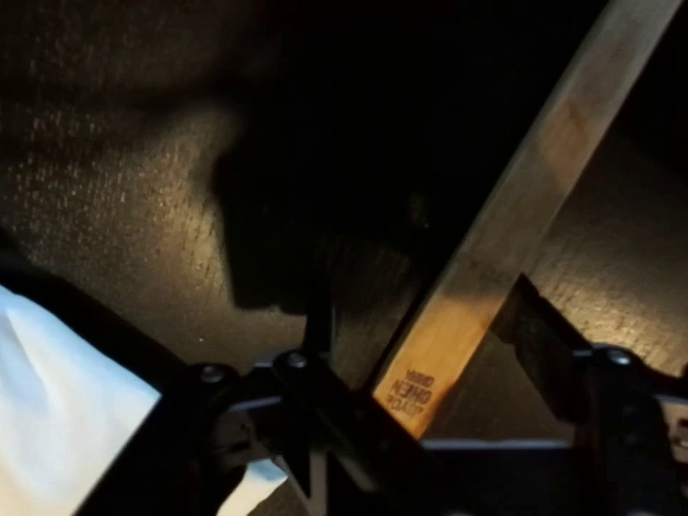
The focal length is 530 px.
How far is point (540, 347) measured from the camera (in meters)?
0.151

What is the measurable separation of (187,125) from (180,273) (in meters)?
0.044

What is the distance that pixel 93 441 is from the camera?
0.154 metres

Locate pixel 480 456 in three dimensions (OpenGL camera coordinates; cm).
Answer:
(2.4, -3.6, -9.5)

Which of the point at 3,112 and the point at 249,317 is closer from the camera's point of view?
the point at 3,112

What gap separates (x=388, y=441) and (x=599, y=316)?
4.34 inches

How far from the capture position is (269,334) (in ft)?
0.549

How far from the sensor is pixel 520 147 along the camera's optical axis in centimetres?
14.3

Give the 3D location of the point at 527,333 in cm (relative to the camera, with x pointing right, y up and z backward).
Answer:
(5.6, -2.3, -16.1)

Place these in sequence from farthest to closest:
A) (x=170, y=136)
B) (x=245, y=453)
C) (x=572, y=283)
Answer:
1. (x=572, y=283)
2. (x=170, y=136)
3. (x=245, y=453)

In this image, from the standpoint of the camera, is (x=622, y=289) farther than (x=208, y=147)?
Yes

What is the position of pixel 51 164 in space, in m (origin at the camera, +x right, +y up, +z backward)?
(-0.079, 0.025, -0.142)

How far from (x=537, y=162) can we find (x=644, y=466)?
85 mm

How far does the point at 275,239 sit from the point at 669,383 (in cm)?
10.6

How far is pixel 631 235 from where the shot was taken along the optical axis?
0.158 metres

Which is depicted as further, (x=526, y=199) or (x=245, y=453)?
(x=526, y=199)

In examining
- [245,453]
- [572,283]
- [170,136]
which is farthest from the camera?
[572,283]

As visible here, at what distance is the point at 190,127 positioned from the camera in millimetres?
139

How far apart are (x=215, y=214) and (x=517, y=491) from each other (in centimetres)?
10.4

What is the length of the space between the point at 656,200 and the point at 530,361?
0.193 ft

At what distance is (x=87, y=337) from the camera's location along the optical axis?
16.6 centimetres

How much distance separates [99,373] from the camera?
0.153m

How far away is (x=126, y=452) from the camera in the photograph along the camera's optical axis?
9.2cm
